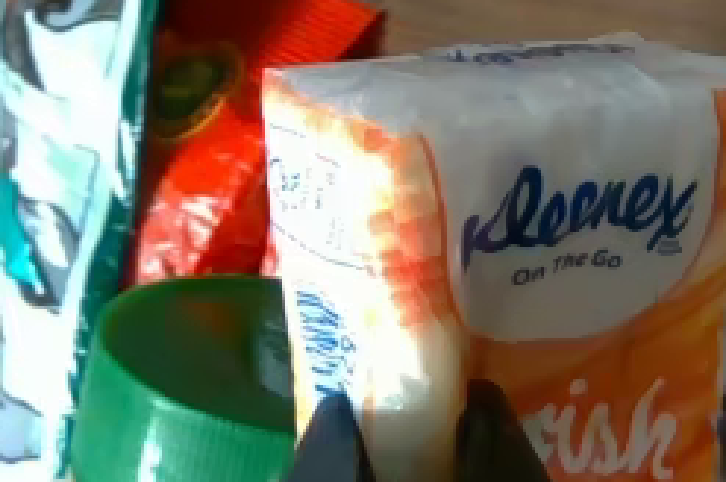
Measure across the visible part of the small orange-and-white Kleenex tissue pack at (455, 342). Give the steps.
Actual size: about 4.6 cm
Edge pixels: (294, 344), (723, 340)
Size in pixels = sqrt((723 - 294)^2 + (344 - 340)^2) = 429 px
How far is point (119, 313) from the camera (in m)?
0.151
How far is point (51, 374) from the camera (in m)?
0.211
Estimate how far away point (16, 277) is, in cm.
22.3
